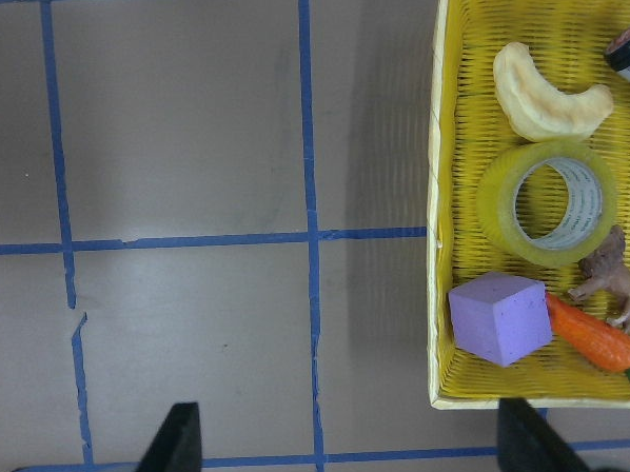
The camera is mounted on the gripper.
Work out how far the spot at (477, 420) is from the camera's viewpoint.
I'd estimate 20.2 in.
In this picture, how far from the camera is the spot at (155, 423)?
19.9 in from the camera.
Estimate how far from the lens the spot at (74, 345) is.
19.5 in.
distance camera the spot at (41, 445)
About 19.9 in from the camera.
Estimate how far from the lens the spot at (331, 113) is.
Maybe 18.6 in.
